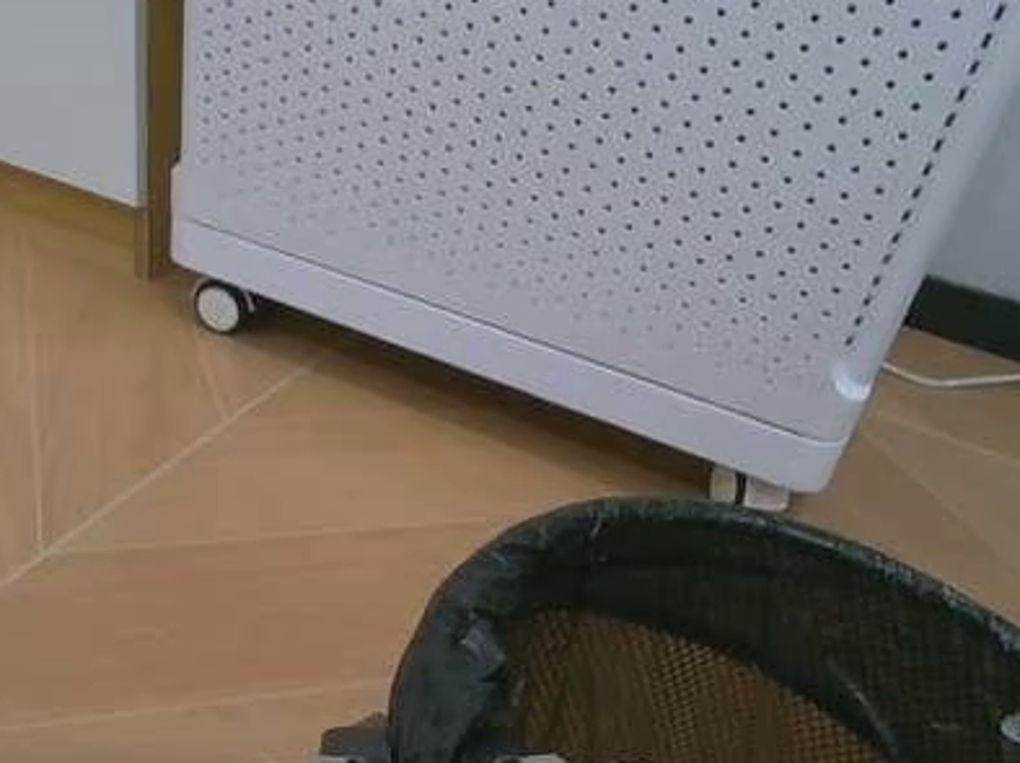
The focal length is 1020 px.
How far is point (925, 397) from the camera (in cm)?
97.3
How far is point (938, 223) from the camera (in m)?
0.60
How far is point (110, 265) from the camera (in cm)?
97.7
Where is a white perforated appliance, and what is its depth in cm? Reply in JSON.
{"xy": [625, 148], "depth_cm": 64.7}
